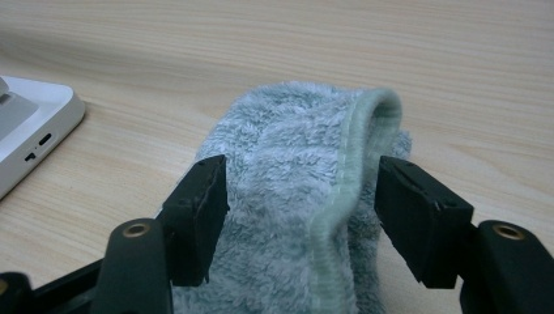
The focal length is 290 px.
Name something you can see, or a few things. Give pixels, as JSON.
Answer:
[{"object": "folded towel", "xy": [293, 196]}]

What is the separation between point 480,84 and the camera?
0.20 m

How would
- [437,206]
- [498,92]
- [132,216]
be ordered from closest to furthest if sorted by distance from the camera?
1. [437,206]
2. [132,216]
3. [498,92]

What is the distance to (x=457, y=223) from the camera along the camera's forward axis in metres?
0.07

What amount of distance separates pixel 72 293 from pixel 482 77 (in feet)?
0.82

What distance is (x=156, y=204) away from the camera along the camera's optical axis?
147 millimetres

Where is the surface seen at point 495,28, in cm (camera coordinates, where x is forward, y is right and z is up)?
(23.9, 18.6, 10.9)

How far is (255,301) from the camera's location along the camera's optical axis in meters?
0.09

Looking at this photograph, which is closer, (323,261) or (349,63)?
(323,261)

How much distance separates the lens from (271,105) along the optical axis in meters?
0.14

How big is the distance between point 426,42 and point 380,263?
19.2 centimetres

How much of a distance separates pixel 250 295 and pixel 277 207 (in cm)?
3.0

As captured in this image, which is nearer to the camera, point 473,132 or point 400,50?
point 473,132

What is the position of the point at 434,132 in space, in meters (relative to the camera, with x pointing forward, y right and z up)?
(0.170, 0.095, 0.014)

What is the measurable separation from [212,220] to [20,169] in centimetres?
15.2

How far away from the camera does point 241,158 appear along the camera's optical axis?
0.12 m

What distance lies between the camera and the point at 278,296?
0.09 meters

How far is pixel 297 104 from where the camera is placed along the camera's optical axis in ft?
0.44
